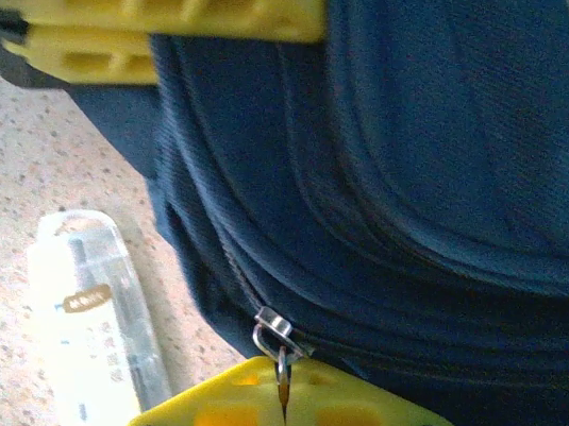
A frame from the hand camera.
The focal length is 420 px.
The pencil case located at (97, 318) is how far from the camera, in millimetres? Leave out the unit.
168
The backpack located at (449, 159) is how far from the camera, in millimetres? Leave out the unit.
82
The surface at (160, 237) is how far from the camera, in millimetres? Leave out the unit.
186
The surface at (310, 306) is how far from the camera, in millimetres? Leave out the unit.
86
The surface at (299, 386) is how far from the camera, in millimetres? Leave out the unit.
75
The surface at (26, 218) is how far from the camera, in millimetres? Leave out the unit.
197
